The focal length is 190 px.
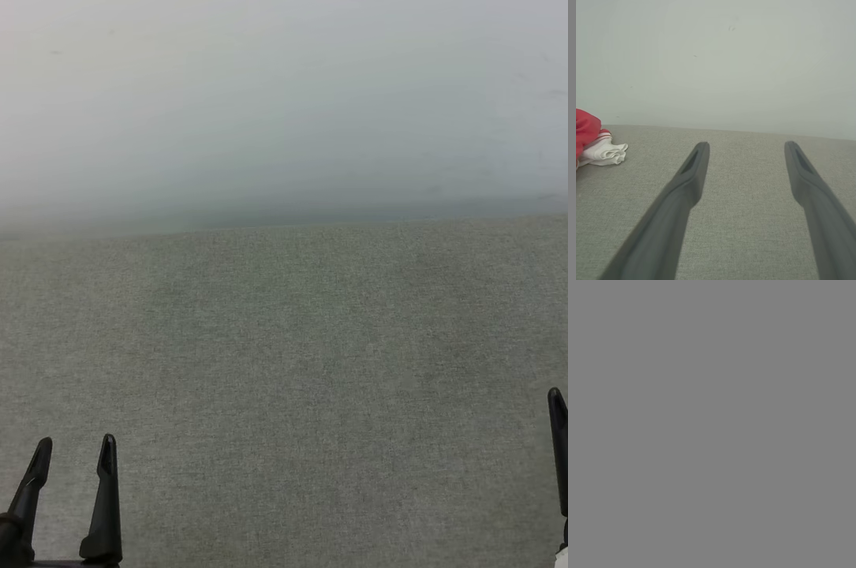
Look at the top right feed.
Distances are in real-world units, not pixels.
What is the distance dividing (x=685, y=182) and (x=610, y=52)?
27.03 inches

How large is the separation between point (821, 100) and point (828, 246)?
695 mm

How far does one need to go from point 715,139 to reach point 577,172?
248 mm

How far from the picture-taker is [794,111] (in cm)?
65.7

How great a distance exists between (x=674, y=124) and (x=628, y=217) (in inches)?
19.04

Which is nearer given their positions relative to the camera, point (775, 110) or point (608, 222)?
point (608, 222)

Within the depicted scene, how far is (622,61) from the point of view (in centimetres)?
63.7

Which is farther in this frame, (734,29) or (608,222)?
(734,29)

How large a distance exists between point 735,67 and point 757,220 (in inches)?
19.61

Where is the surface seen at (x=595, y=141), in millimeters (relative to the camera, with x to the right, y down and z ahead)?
(-217, 1, 388)

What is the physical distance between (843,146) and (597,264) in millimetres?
515

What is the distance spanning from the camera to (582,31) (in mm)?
606

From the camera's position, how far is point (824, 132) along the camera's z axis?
683 millimetres

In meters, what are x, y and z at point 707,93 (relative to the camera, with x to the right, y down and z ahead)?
(-0.027, -0.159, 0.656)

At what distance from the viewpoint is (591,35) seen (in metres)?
0.609

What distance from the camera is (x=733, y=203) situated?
275 millimetres

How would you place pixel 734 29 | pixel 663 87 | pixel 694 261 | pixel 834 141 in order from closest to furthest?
pixel 694 261
pixel 834 141
pixel 734 29
pixel 663 87

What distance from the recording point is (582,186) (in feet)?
1.020

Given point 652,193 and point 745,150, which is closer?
point 652,193

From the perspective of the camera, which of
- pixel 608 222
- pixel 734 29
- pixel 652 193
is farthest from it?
pixel 734 29

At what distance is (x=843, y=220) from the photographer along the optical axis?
0.054 meters

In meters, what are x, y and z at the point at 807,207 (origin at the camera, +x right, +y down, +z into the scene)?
(0.035, 0.026, 0.069)

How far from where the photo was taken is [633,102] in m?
0.695
